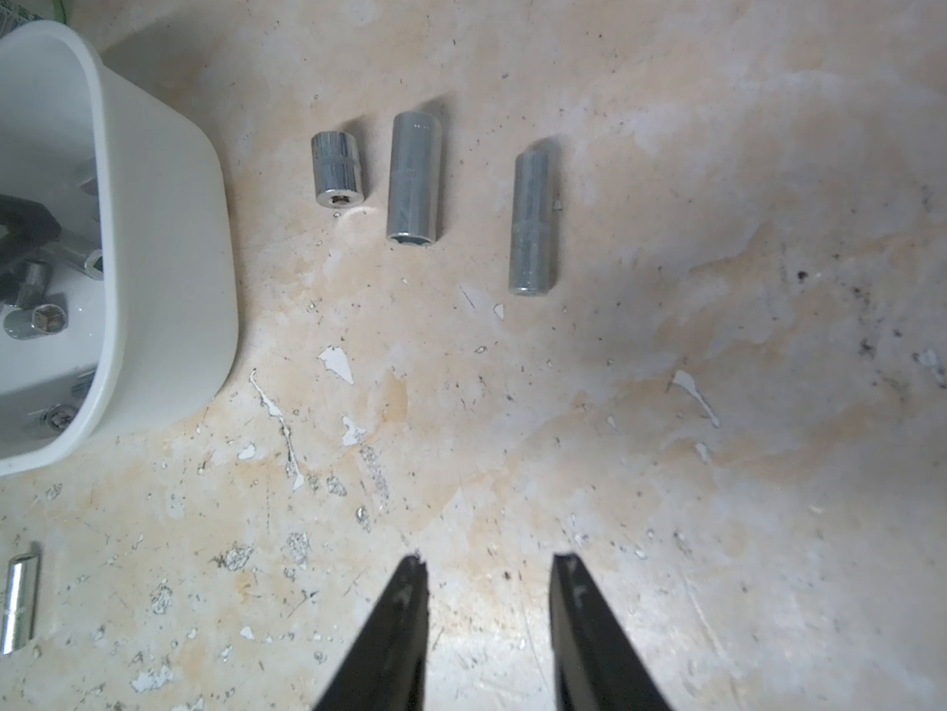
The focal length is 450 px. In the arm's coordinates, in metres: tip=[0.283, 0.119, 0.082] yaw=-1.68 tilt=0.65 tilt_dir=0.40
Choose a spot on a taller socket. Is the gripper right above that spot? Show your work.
Taller socket: at (418, 132)
Where the gripper would land: (547, 493)
Offset right in the picture: about -0.044 m
Offset up in the picture: about 0.128 m
Picture right, in the arm's axes = (cos(yaw), sin(yaw)) = (cos(-1.68), sin(-1.68)) = (-0.109, -0.994)
Picture up, in the arm's axes = (-sin(yaw), cos(yaw)) = (0.994, -0.109)
Move = offset right * picture right + offset up * picture up = -0.044 * (-0.109, -0.994) + 0.128 * (0.994, -0.109) = (0.132, 0.030) m
Goal = tip + move = (0.283, 0.119) + (0.132, 0.030) = (0.415, 0.149) m
Length of the move = sqrt(0.132^2 + 0.030^2) = 0.135 m
Lined up (within 0.02 m)? 0.135 >= 0.02, so no
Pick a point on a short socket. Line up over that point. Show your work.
Short socket: at (334, 149)
Where the gripper would land: (547, 493)
Offset right in the picture: about -0.083 m
Offset up in the picture: about 0.127 m
Picture right, in the arm's axes = (cos(yaw), sin(yaw)) = (cos(-1.68), sin(-1.68)) = (-0.109, -0.994)
Picture up, in the arm's axes = (-sin(yaw), cos(yaw)) = (0.994, -0.109)
Move = offset right * picture right + offset up * picture up = -0.083 * (-0.109, -0.994) + 0.127 * (0.994, -0.109) = (0.135, 0.069) m
Goal = tip + move = (0.283, 0.119) + (0.135, 0.069) = (0.418, 0.188) m
Length of the move = sqrt(0.135^2 + 0.069^2) = 0.152 m
Lined up before moving (within 0.02 m)? 0.152 >= 0.02, so no
